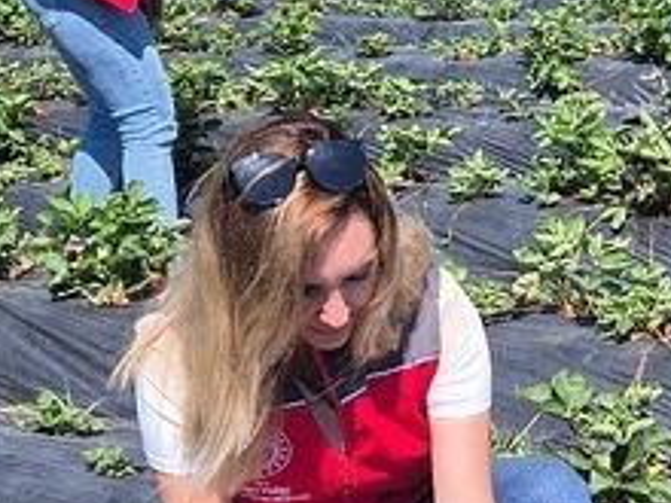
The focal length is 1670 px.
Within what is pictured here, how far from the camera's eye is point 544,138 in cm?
494

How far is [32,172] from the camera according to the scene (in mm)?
5736

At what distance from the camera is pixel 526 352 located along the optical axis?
3.91 meters

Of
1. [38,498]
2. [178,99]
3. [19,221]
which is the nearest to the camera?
[38,498]

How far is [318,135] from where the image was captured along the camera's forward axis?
241cm

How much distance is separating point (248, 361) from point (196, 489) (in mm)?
250

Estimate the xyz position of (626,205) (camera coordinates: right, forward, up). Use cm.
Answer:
(83, 473, 13)

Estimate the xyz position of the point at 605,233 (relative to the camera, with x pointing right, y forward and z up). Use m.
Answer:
(0.76, 4.66, 0.05)

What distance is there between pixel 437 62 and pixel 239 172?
5.03 meters

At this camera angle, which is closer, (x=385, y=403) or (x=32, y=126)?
(x=385, y=403)

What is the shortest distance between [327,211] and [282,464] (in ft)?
1.62

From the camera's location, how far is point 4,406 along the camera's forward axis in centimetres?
416

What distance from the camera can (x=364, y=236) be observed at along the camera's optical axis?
2.41 m

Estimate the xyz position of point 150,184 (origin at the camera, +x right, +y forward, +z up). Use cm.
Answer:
(-50, 474, 18)

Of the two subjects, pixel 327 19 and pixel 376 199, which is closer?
pixel 376 199

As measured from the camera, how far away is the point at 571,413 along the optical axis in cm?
319

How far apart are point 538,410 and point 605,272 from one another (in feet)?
1.83

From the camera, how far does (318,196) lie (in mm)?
2339

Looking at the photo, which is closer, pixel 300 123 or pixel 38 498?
pixel 300 123

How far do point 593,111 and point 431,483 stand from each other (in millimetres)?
2421

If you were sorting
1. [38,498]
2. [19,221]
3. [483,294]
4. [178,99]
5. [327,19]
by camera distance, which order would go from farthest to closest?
[327,19], [178,99], [19,221], [483,294], [38,498]

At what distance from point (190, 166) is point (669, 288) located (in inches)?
98.8

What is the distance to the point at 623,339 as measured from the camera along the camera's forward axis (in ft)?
12.6
